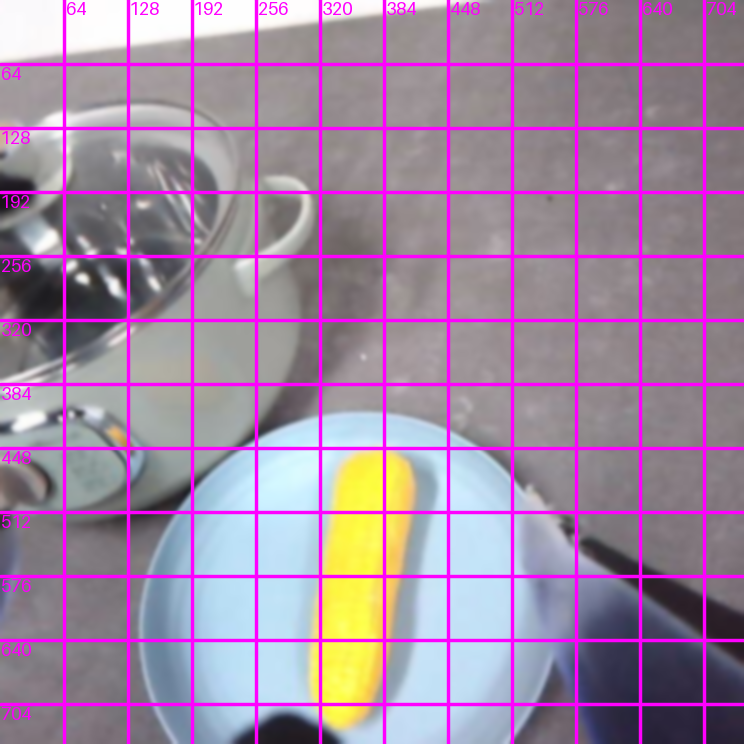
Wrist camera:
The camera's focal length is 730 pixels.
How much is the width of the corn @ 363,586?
38 millimeters.
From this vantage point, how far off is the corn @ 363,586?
328 millimeters.
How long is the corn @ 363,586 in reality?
132 millimeters.
